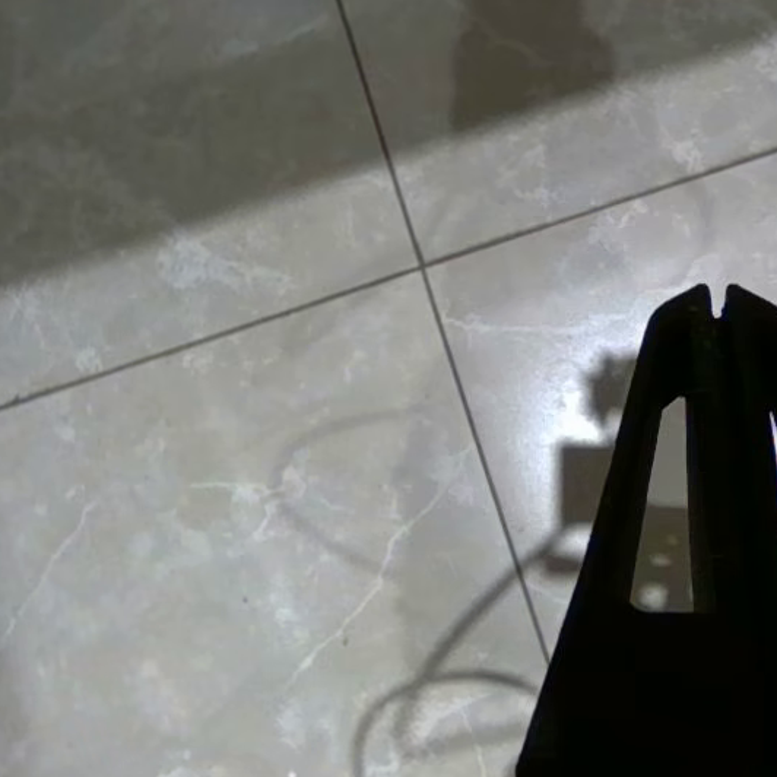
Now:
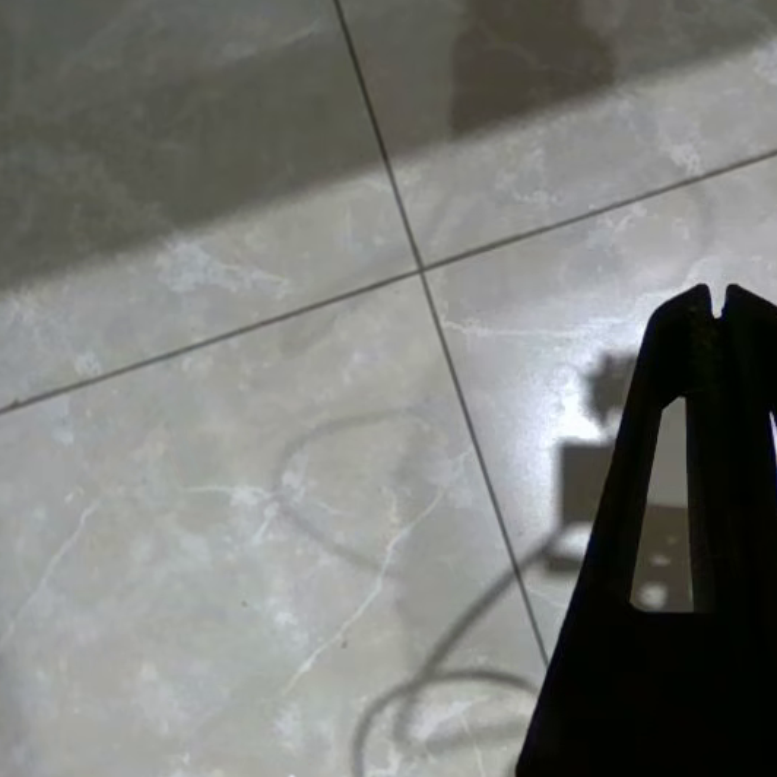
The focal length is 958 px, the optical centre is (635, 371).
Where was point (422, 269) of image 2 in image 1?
[424, 265]
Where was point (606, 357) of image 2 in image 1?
[607, 355]
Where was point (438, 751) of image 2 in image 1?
[439, 748]
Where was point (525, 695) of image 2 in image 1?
[525, 694]
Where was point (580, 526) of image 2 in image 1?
[580, 527]
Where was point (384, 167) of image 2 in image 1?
[386, 163]
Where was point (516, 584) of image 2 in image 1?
[517, 583]
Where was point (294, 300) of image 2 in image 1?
[295, 296]
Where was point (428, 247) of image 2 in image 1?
[430, 244]
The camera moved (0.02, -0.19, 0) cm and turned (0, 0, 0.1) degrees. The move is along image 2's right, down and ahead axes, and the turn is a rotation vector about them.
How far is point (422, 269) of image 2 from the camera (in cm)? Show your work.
Same point in image 1: (424, 265)
Lens distortion: small
Corrected for the turn = (424, 265) rotated by (0, 0, -0.1) degrees = (424, 265)
Disparity in y = 265 - 269 = -4 px, too small to triangulate
Estimated depth ≈ 64.9 cm
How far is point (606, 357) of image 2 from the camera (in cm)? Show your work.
Same point in image 1: (607, 355)
Lens distortion: small
Corrected for the turn = (607, 355) rotated by (0, 0, -0.1) degrees = (607, 355)
Disparity in y = 355 - 357 = -2 px, too small to triangulate
Estimated depth ≈ 64.3 cm
